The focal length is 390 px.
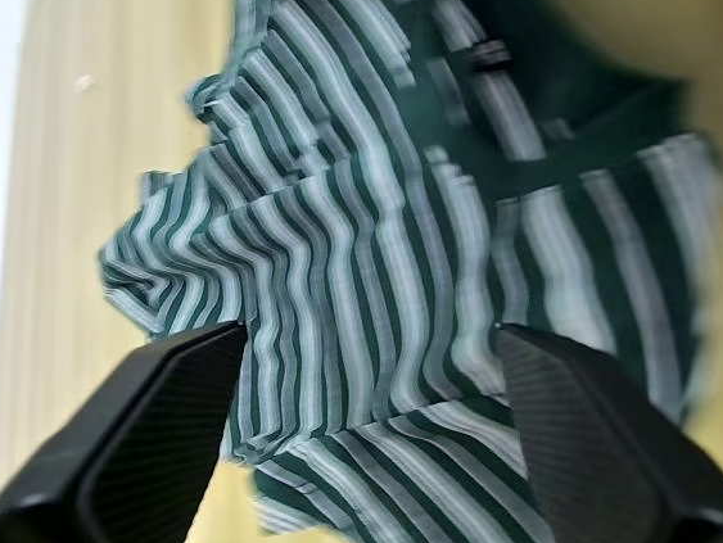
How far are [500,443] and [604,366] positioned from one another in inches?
3.95

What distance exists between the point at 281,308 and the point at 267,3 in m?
0.19

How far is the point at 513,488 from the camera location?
148 millimetres

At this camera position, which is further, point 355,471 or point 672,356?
point 355,471

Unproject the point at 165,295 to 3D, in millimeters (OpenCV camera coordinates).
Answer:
(-158, 20, 309)

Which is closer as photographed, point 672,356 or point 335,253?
point 672,356

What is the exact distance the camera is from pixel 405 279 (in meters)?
0.19

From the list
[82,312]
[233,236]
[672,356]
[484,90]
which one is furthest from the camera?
[82,312]

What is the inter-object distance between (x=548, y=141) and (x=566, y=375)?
12.6 cm

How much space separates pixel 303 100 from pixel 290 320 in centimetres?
13.2

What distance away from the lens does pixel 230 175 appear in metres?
0.27

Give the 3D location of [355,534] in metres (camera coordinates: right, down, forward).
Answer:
(-0.003, 0.126, 0.180)

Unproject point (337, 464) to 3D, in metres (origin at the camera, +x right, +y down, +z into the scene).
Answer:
(-0.012, 0.096, 0.189)

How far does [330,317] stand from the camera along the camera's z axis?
21.2 cm

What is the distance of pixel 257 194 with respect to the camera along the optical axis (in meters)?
0.26

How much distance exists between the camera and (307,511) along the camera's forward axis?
0.20m

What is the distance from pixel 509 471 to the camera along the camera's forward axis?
0.15m

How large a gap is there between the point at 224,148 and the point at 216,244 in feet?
0.22

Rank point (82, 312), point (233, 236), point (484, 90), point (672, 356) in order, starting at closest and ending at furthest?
point (672, 356)
point (484, 90)
point (233, 236)
point (82, 312)

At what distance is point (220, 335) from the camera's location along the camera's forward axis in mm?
82

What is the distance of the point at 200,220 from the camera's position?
10.97 inches

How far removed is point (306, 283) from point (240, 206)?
0.08m
